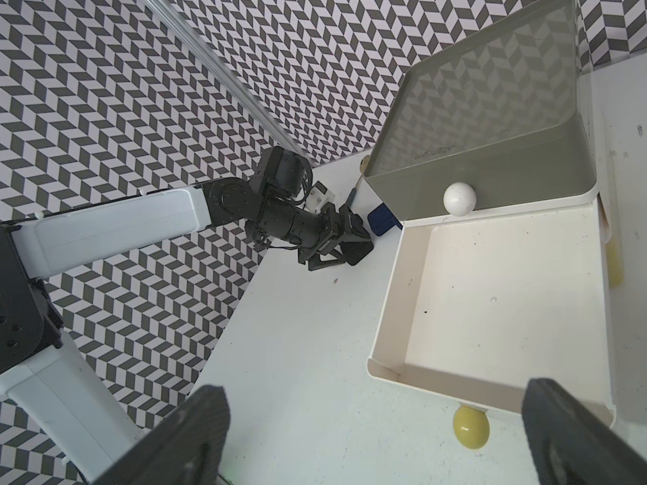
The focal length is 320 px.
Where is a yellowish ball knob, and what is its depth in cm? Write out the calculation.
Location: (464, 419)
Opposite edges: (452, 422), (489, 434)
Size in pixels = sqrt((489 - 452)^2 + (434 - 422)^2) = 39 px
True size: about 2.9 cm
Depth = focal length * true size / size in pixels = 320 * 2.9 / 39 = 23.8 cm
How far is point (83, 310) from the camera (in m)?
0.611
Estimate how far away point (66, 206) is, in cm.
60.9
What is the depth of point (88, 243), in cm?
33.0
